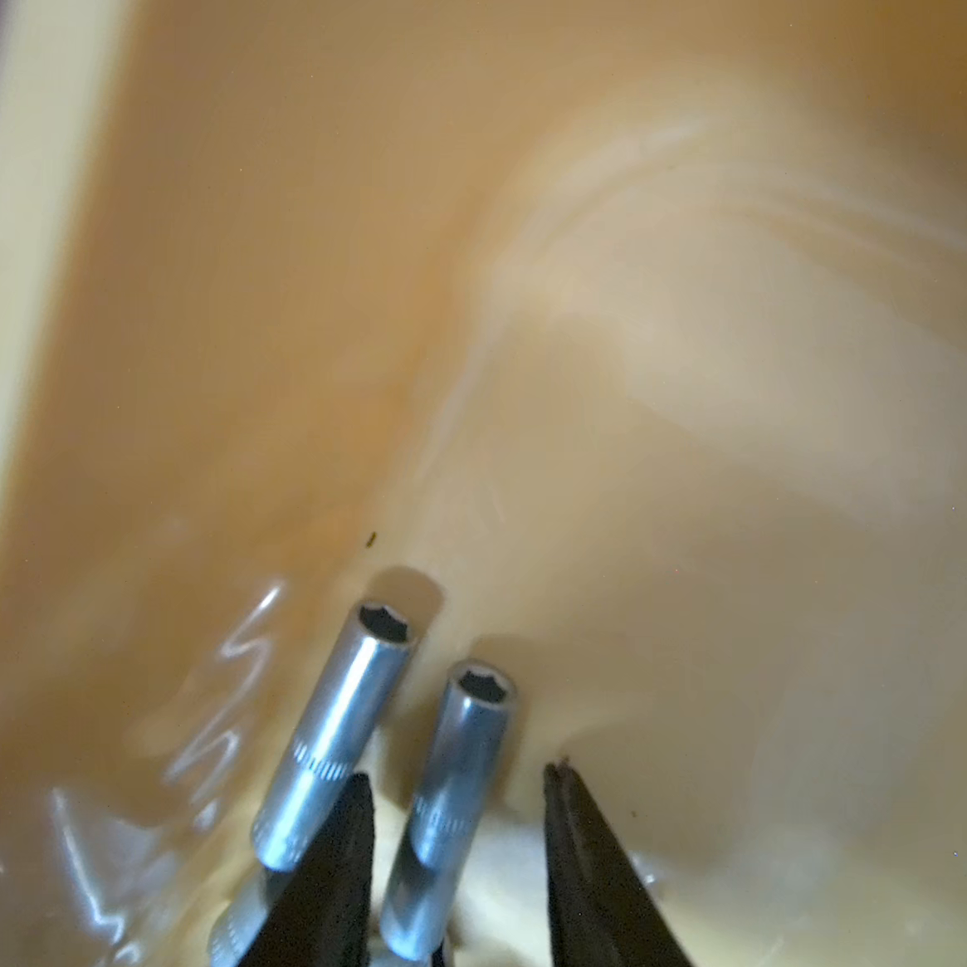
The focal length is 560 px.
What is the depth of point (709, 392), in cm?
8.1
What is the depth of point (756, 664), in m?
0.087
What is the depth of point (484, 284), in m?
0.082
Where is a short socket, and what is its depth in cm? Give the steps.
Pixel: (373, 645)
Edge pixels: (267, 866), (391, 609)
Size in the image = sqrt((391 - 267)**2 + (866 - 609)**2) = 285 px
Physical size ~ 4.9 cm
Depth = focal length * physical size / size in the image = 560 * 4.9 / 285 = 9.6 cm
